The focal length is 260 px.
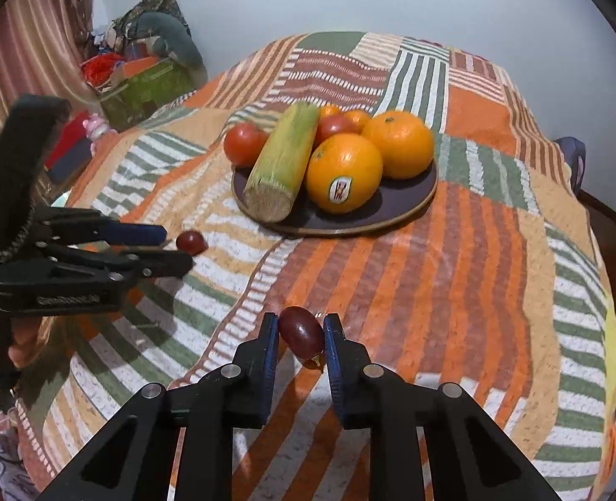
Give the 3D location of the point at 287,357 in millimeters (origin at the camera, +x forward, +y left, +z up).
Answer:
(132, 11, -58)

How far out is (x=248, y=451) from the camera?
0.090 m

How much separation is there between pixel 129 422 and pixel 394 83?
1.615 ft

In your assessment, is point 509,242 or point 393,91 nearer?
point 509,242

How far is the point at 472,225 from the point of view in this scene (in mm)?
176

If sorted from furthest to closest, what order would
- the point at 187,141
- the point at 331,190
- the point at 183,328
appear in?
the point at 187,141 → the point at 331,190 → the point at 183,328

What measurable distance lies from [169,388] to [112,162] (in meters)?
0.355

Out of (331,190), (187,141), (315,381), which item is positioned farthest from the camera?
(187,141)

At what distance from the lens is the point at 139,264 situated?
128 mm

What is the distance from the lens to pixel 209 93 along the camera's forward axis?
1.395ft

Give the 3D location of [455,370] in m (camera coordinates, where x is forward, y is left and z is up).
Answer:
(0.107, -0.077, -0.060)

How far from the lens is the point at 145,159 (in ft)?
0.996

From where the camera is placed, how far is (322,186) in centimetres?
17.4

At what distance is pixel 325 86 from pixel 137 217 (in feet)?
1.114

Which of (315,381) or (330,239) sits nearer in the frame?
(315,381)

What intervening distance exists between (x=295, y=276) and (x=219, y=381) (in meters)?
0.096

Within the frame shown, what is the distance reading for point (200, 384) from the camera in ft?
0.221

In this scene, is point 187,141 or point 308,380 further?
point 187,141

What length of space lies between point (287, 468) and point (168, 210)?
0.246 metres

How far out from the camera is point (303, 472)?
0.083 metres

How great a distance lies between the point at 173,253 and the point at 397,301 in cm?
14.6

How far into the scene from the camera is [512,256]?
15.3 centimetres

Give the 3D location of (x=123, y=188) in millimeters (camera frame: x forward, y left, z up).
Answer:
(278, 246, 86)
